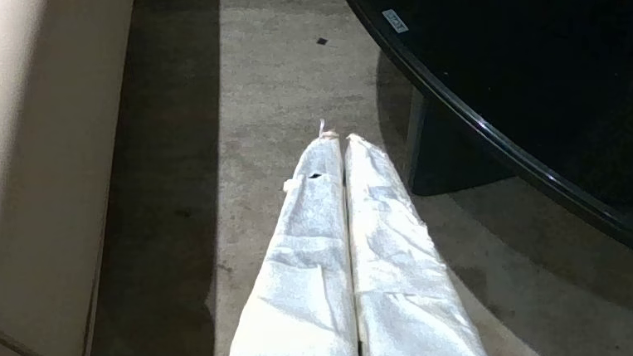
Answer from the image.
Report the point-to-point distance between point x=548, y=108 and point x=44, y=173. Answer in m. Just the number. 0.383
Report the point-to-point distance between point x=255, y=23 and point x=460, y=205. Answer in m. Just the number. 0.506
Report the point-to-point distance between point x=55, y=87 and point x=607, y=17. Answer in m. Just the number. 0.458
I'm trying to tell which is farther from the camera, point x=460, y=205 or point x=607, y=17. point x=460, y=205
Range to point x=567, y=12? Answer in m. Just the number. 0.444
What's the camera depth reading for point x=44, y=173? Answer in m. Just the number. 0.416
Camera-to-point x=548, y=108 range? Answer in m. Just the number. 0.385
